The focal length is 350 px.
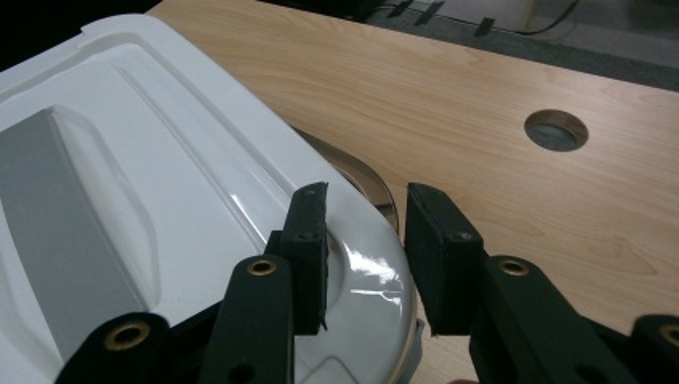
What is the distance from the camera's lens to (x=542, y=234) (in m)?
0.247

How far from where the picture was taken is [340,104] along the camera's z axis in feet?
1.135

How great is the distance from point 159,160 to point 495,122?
27.3 centimetres

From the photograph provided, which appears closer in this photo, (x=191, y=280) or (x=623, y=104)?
(x=191, y=280)

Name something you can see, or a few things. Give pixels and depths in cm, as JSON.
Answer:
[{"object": "worktop", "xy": [481, 103], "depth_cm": 32.4}, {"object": "lid", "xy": [160, 199], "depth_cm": 14.3}]

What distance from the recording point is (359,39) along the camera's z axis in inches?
15.89

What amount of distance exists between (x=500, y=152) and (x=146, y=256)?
26.9 centimetres

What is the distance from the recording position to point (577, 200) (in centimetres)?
25.8

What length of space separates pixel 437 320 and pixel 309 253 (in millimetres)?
33

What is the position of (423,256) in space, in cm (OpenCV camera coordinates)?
(2.1, 1.6, 8.6)

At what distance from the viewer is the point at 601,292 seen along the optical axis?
0.725ft

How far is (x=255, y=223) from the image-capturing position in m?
0.127

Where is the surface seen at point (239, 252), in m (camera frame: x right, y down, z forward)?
(-0.034, 0.021, 0.121)

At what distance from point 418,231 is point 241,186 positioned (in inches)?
3.10

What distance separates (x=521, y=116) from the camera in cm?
31.0

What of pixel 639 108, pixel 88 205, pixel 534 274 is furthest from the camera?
pixel 639 108

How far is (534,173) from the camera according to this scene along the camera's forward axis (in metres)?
0.275

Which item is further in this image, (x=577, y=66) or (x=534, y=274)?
(x=577, y=66)
